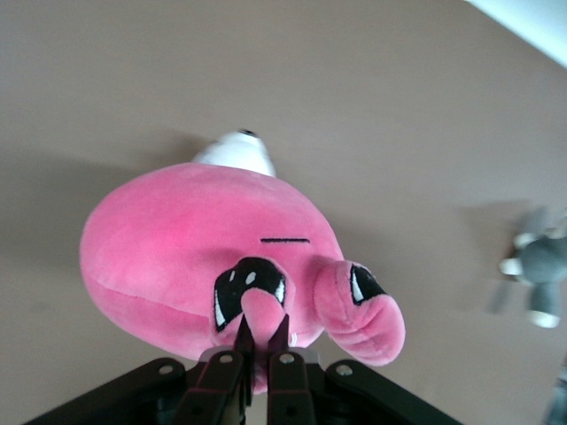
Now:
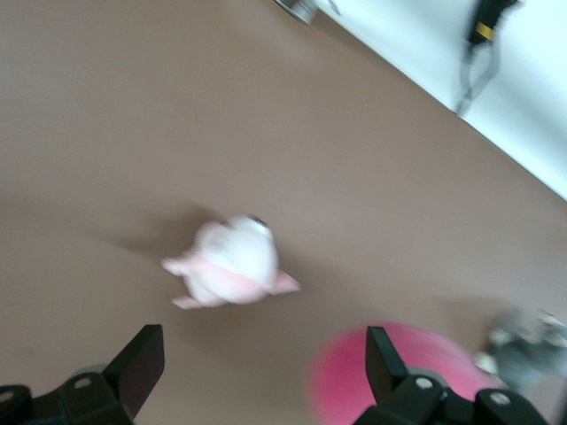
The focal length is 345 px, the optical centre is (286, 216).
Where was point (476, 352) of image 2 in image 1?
[501, 260]
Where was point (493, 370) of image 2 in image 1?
[518, 272]
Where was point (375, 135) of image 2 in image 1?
[367, 31]
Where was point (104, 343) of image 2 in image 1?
hidden
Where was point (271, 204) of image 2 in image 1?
[264, 124]
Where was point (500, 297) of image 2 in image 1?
[522, 198]
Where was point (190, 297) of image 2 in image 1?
hidden
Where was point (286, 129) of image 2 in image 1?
[267, 36]
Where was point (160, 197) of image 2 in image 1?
[143, 129]
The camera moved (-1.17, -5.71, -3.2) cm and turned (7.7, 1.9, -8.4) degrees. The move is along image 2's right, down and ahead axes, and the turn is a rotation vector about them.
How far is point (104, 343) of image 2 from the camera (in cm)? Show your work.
Same point in image 1: hidden, so can't triangulate
Estimated depth ≈ 51.8 cm
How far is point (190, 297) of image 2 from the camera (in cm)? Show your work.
Same point in image 1: hidden, so can't triangulate
Estimated depth ≈ 55.6 cm
